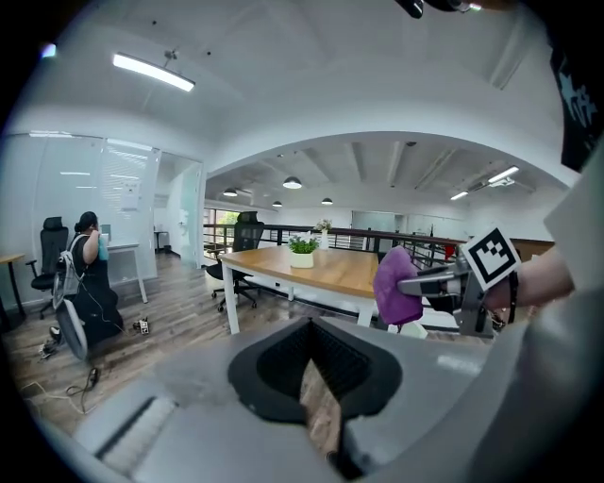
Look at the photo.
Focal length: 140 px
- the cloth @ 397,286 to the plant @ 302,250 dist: 0.56 m.
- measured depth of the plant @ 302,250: 0.76 m.
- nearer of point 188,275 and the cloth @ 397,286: The cloth @ 397,286.
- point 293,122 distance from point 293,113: 0.17 m.
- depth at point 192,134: 2.09 m.
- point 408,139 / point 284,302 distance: 2.53 m.
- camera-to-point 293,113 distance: 1.70 m.
